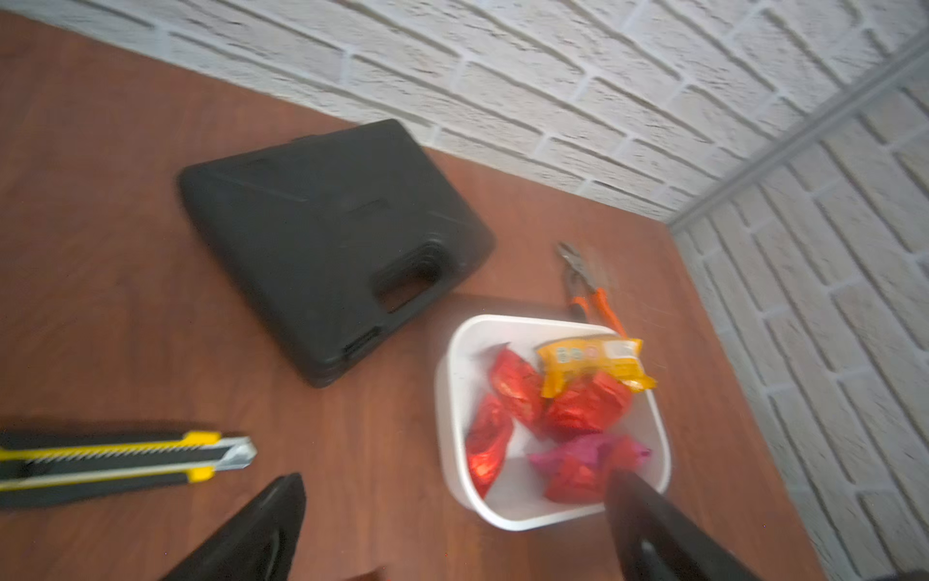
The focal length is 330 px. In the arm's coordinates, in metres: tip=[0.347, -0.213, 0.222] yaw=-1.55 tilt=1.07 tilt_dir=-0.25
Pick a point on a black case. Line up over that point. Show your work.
Black case: at (327, 219)
Where the gripper would land: (343, 498)
Error right in the image ≈ -0.058 m
Error up in the image ≈ 0.196 m
Image right, in the arm's axes = (cos(yaw), sin(yaw)) = (cos(-1.55), sin(-1.55)) = (0.021, -1.000)
Image up, in the arm's axes = (-sin(yaw), cos(yaw)) = (1.000, 0.021)
Move = error right × image right + error up × image up = -0.058 × (0.021, -1.000) + 0.196 × (1.000, 0.021) = (0.195, 0.062) m
New position = tip + move = (0.347, -0.213) + (0.195, 0.062) = (0.542, -0.151) m
Length of the move = √(0.195² + 0.062²) = 0.205 m
Already lined up (within 0.02 m)? 0.205 ≥ 0.02, so no
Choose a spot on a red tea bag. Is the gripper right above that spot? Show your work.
Red tea bag: at (514, 376)
Where the gripper would land: (343, 498)
Error right in the image ≈ 0.153 m
Error up in the image ≈ 0.105 m
Image right, in the arm's axes = (cos(yaw), sin(yaw)) = (cos(-1.55), sin(-1.55)) = (0.021, -1.000)
Image up, in the arm's axes = (-sin(yaw), cos(yaw)) = (1.000, 0.021)
Move = error right × image right + error up × image up = 0.153 × (0.021, -1.000) + 0.105 × (1.000, 0.021) = (0.108, -0.151) m
New position = tip + move = (0.347, -0.213) + (0.108, -0.151) = (0.455, -0.364) m
Length of the move = √(0.108² + (-0.151)²) = 0.186 m
Lined up (within 0.02 m)? 0.186 ≥ 0.02, so no
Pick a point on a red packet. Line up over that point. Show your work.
Red packet: at (595, 400)
Where the gripper would land: (343, 498)
Error right in the image ≈ 0.224 m
Error up in the image ≈ 0.080 m
Image right, in the arm's axes = (cos(yaw), sin(yaw)) = (cos(-1.55), sin(-1.55)) = (0.021, -1.000)
Image up, in the arm's axes = (-sin(yaw), cos(yaw)) = (1.000, 0.021)
Move = error right × image right + error up × image up = 0.224 × (0.021, -1.000) + 0.080 × (1.000, 0.021) = (0.085, -0.222) m
New position = tip + move = (0.347, -0.213) + (0.085, -0.222) = (0.432, -0.435) m
Length of the move = √(0.085² + (-0.222)²) = 0.238 m
Already lined up (within 0.02 m)? 0.238 ≥ 0.02, so no
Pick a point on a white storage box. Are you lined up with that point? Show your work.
White storage box: at (475, 344)
Where the gripper would land: (343, 498)
Error right in the image ≈ 0.105 m
Error up in the image ≈ 0.129 m
Image right, in the arm's axes = (cos(yaw), sin(yaw)) = (cos(-1.55), sin(-1.55)) = (0.021, -1.000)
Image up, in the arm's axes = (-sin(yaw), cos(yaw)) = (1.000, 0.021)
Move = error right × image right + error up × image up = 0.105 × (0.021, -1.000) + 0.129 × (1.000, 0.021) = (0.131, -0.102) m
New position = tip + move = (0.347, -0.213) + (0.131, -0.102) = (0.478, -0.315) m
Length of the move = √(0.131² + (-0.102)²) = 0.166 m
Lined up (within 0.02 m)? 0.166 ≥ 0.02, so no
